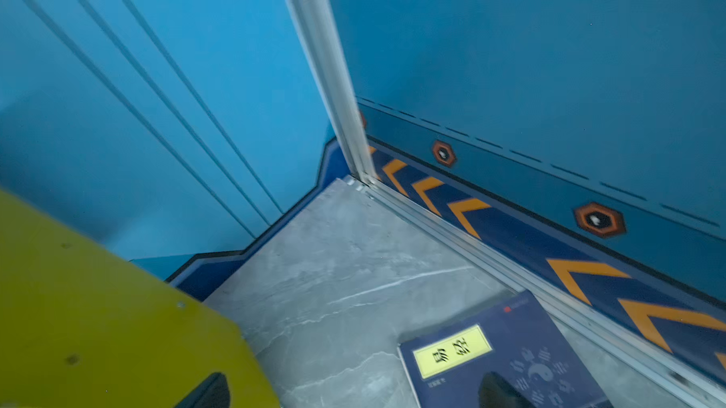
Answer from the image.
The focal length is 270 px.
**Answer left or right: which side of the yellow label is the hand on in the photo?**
left

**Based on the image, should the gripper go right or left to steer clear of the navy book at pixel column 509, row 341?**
left

